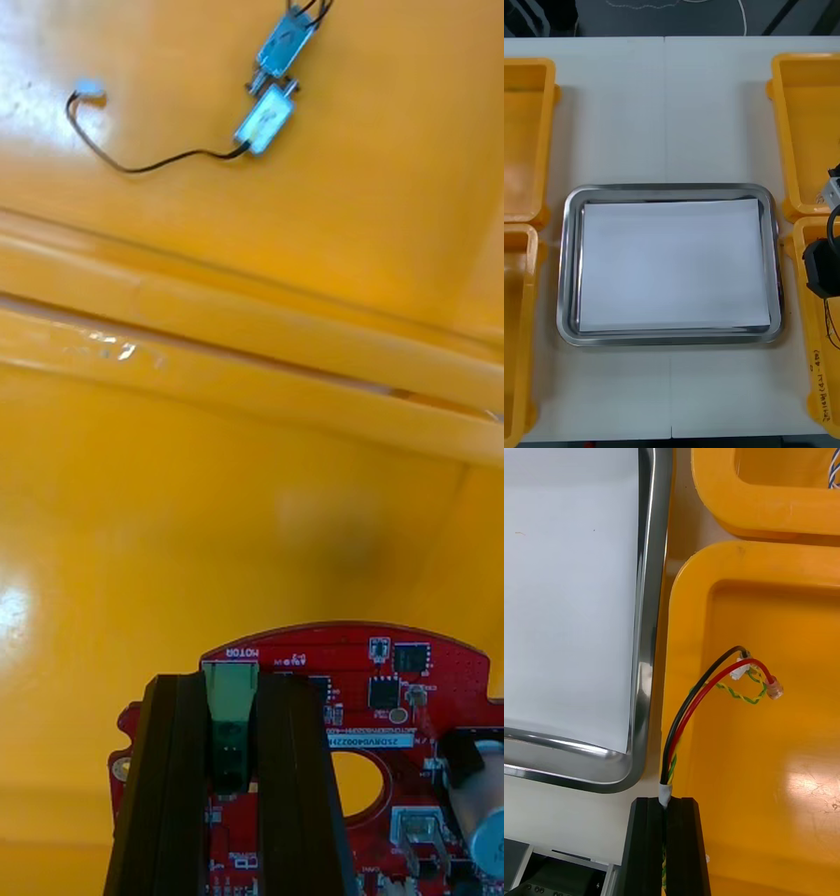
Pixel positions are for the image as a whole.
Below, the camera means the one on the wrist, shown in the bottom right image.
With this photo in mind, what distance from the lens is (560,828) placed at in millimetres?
283

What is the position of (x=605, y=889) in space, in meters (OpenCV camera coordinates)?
(-0.115, 0.411, 0.515)

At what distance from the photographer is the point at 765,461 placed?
0.155 m

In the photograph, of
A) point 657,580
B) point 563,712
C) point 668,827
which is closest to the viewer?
point 668,827

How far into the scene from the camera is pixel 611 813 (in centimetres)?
26.5

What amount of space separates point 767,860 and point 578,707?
8.63 inches

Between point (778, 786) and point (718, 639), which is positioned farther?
point (778, 786)

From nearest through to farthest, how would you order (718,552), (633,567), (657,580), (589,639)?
1. (718,552)
2. (657,580)
3. (633,567)
4. (589,639)

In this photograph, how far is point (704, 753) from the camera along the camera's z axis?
223mm

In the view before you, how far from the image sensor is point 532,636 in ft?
0.694

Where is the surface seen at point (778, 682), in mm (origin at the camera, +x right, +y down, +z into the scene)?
(78, 7, 191)

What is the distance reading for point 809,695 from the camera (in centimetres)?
19.4

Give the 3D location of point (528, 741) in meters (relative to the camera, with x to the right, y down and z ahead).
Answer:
(-0.121, 0.062, 0.242)

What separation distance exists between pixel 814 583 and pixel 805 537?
0.019 m

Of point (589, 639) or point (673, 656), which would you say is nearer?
point (673, 656)

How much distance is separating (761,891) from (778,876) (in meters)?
0.024

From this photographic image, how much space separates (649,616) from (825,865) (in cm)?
26.2

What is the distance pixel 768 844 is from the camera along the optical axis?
242 millimetres

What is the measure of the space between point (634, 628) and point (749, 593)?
0.263 ft

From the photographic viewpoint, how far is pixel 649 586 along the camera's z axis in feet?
0.531

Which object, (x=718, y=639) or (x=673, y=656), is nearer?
(x=673, y=656)

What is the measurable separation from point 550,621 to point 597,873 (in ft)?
1.800

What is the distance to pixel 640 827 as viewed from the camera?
0.292ft
